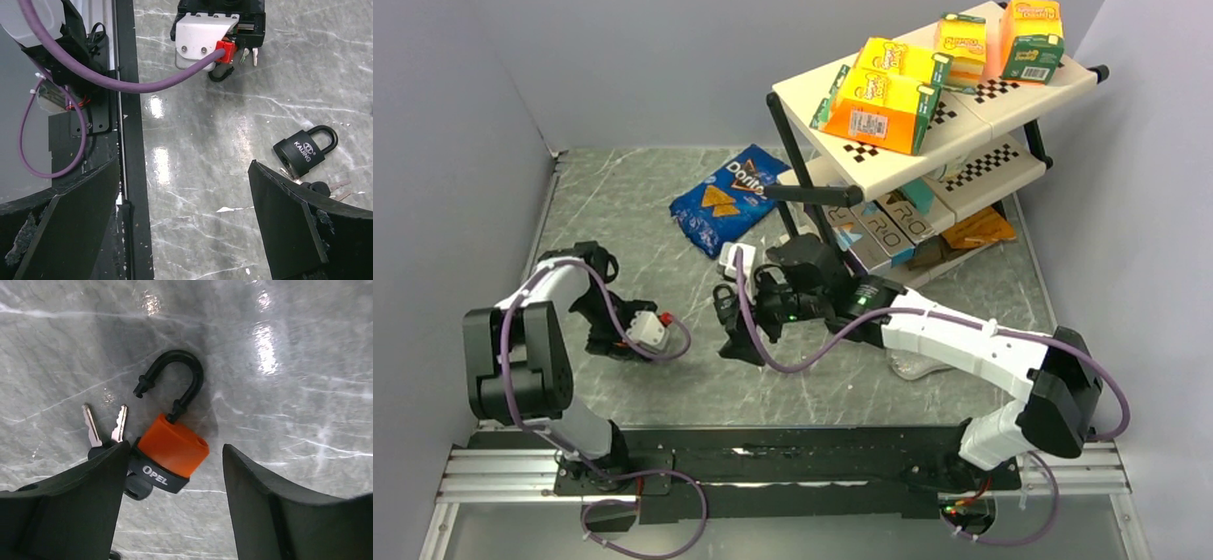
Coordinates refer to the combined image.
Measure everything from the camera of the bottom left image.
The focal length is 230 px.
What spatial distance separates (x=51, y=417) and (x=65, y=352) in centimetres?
5.0

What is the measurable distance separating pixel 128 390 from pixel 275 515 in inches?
4.46

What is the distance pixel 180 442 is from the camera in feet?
0.47

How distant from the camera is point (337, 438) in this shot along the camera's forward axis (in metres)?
0.17

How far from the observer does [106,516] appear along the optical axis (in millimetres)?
107

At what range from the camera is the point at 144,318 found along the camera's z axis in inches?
4.93

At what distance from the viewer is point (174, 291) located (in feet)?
0.39

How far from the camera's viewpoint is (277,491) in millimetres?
76

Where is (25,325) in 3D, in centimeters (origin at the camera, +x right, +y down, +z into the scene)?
(-9.0, -5.4, 12.7)

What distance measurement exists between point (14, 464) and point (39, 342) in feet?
0.35

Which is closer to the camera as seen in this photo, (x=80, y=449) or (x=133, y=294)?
(x=133, y=294)

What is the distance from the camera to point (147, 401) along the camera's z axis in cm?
15.2

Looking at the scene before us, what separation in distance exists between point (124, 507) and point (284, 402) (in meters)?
0.16

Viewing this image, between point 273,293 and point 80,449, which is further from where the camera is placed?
point 80,449

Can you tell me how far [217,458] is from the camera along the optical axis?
17.7cm

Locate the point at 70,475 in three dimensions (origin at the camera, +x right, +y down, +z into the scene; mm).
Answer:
(-45, 21, 89)

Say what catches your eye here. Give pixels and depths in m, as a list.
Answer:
- orange padlock [169,440]: 0.142 m
- grey marbled counter [291,367]: 0.139 m
